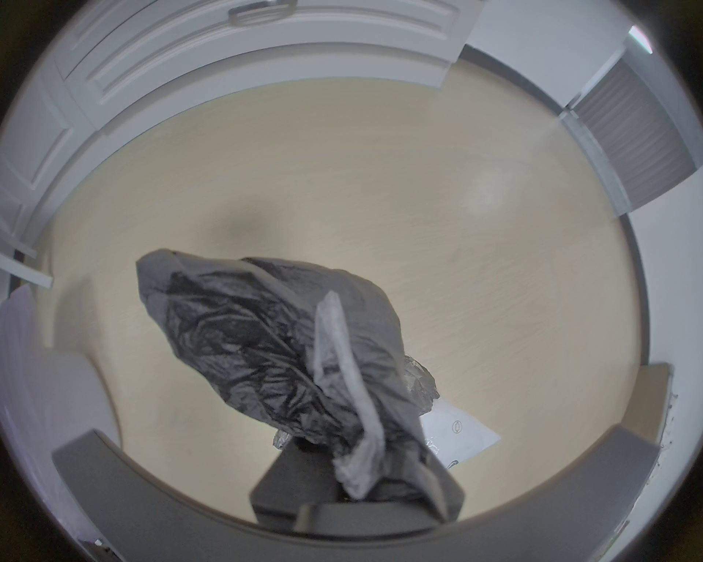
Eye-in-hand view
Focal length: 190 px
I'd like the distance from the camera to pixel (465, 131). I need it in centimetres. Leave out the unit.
28.7
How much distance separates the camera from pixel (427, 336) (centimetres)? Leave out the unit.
18.0
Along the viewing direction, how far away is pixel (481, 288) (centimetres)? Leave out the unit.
20.3
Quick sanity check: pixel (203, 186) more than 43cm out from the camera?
No
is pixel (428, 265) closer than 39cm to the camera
Yes
